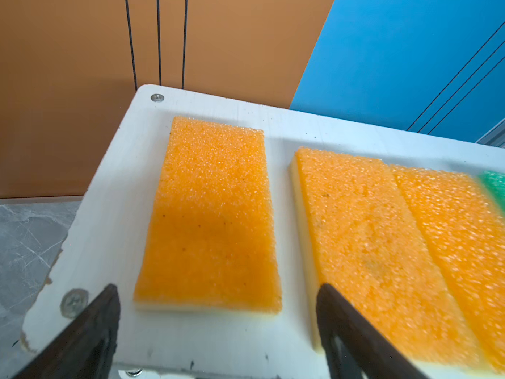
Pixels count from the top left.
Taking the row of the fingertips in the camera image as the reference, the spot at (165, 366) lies below it.
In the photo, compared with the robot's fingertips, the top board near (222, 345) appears lower.
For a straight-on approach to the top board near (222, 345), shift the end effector 2 mm right and 37 mm down.
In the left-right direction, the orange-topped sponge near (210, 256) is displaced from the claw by 3 mm left.
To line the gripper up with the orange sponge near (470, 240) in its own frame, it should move 156 mm right and 20 mm down.
